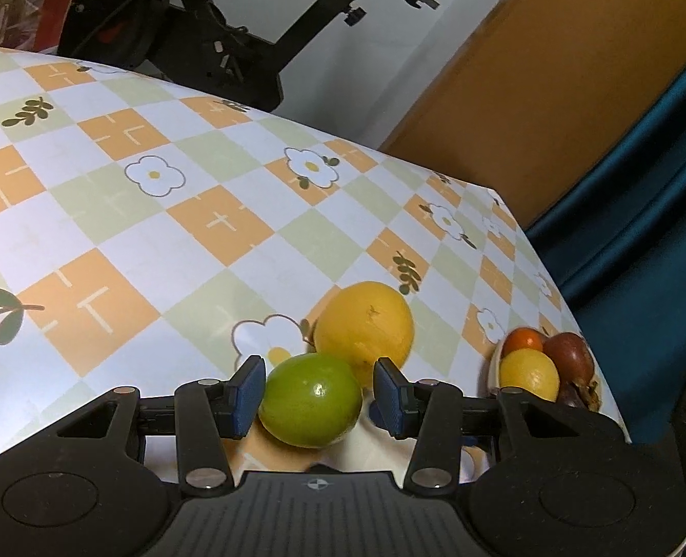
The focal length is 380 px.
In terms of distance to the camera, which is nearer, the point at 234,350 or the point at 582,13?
the point at 234,350

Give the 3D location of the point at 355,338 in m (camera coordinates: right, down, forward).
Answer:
(0.006, 0.029, 0.187)

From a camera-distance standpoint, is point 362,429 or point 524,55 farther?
point 524,55

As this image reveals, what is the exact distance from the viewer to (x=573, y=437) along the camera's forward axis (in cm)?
6.5

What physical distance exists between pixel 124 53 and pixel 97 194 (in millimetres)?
932

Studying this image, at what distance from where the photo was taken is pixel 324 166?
0.362 m

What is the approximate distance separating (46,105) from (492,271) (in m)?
0.480

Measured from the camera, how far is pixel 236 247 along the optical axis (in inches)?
9.32

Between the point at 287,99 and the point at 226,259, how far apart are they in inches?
42.71

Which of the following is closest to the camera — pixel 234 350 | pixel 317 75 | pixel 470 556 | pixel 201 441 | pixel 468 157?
pixel 470 556

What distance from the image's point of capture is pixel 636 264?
50.9 cm

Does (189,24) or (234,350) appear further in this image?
(189,24)

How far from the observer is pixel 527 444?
0.218ft

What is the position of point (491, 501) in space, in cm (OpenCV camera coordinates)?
(2.5, 3.6, 5.2)

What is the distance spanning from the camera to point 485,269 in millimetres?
425

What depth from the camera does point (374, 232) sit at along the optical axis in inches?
13.24

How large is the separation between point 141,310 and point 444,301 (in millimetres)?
251

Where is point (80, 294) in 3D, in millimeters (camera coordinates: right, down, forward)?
(-129, 8, 158)

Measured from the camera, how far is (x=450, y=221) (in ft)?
1.475

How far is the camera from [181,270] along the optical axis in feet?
0.666

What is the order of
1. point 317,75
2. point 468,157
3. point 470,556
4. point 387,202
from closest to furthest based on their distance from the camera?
point 470,556 → point 387,202 → point 468,157 → point 317,75

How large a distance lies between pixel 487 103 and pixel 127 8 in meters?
0.899

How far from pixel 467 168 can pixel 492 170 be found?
0.046 metres
